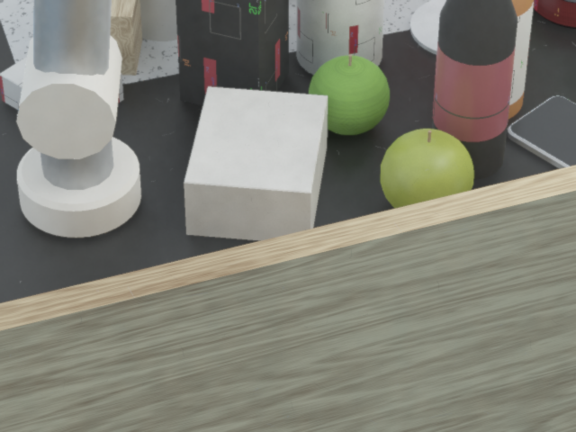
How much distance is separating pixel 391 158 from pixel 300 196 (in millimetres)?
80

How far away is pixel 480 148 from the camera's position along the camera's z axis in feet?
4.870

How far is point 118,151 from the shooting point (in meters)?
1.477

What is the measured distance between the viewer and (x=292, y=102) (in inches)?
58.76

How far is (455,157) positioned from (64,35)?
313mm

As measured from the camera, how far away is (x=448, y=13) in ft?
4.662

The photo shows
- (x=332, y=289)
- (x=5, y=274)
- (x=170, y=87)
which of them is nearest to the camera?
(x=332, y=289)

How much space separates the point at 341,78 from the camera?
150.9cm

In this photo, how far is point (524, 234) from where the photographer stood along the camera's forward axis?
1.082m

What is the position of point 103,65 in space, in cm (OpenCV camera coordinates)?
(-13.6, -11.1, 138.1)

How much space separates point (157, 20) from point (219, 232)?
262 millimetres

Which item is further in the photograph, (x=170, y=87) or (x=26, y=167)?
(x=170, y=87)

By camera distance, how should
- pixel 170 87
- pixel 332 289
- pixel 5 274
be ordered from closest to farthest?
pixel 332 289
pixel 5 274
pixel 170 87

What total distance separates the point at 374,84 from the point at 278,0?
4.18 inches

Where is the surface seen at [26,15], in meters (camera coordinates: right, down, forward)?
(-0.233, -0.179, 1.672)

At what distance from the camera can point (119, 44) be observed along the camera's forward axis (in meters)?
1.586

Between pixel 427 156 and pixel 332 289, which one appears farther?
pixel 427 156

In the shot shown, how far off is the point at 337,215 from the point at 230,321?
0.438 meters

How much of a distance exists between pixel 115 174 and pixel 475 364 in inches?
16.46

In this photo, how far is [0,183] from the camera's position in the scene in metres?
1.502

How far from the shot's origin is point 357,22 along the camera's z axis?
5.108 ft

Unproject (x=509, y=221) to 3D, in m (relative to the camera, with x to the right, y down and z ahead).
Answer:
(0.127, 0.003, 1.071)
